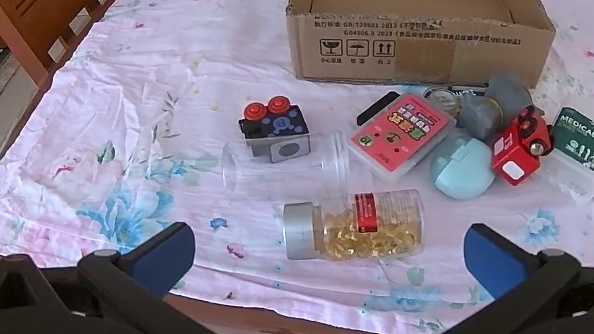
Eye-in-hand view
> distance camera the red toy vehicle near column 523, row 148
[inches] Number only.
11.3
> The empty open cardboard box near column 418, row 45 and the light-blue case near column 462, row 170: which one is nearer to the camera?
light-blue case
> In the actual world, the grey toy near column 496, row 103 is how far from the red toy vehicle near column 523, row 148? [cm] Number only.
5.6
